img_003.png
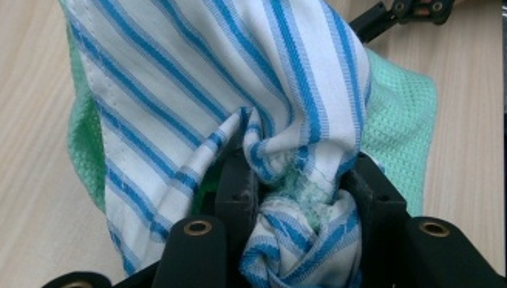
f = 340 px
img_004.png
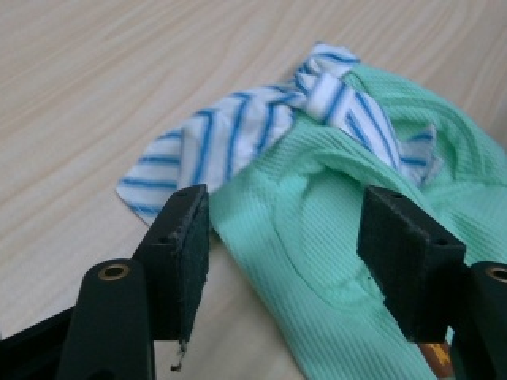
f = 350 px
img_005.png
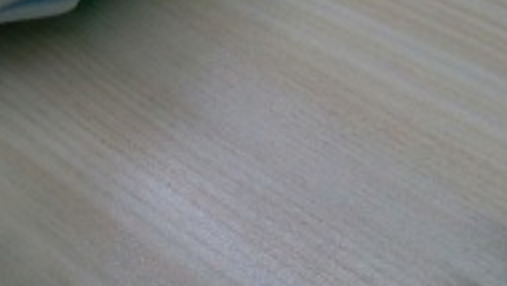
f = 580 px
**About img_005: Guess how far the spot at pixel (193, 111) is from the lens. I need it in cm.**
Around 12.0 centimeters

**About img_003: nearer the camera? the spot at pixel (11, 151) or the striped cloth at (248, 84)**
The striped cloth at (248, 84)

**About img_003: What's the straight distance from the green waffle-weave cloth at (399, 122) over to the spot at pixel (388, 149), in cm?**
Around 1.0 centimeters

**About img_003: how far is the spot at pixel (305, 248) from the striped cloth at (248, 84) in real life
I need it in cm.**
Around 4.5 centimeters

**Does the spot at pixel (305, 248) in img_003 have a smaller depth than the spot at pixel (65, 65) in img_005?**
Yes

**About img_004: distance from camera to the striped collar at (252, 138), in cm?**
Around 15.5 centimeters

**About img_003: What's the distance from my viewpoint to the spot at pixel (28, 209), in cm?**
Around 19.1 centimeters

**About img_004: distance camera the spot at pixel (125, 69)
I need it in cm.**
Around 20.6 centimeters

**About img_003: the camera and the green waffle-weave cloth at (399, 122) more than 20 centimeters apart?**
No

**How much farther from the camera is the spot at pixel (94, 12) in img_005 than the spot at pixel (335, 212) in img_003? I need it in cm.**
5.0 centimeters

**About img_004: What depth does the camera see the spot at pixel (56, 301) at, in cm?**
Around 14.5 centimeters

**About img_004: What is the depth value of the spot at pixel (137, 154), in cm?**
Around 18.0 centimeters

